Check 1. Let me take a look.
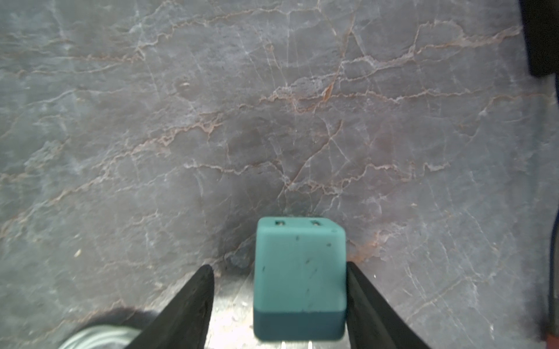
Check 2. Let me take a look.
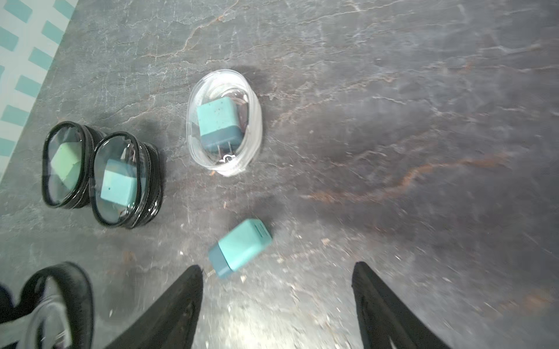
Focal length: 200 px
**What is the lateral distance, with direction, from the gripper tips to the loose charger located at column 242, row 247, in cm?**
Left 2.8 cm.

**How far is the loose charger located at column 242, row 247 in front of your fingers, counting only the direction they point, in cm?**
About 5.6 cm.

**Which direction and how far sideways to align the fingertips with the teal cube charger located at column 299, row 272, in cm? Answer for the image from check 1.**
Right 0.9 cm.

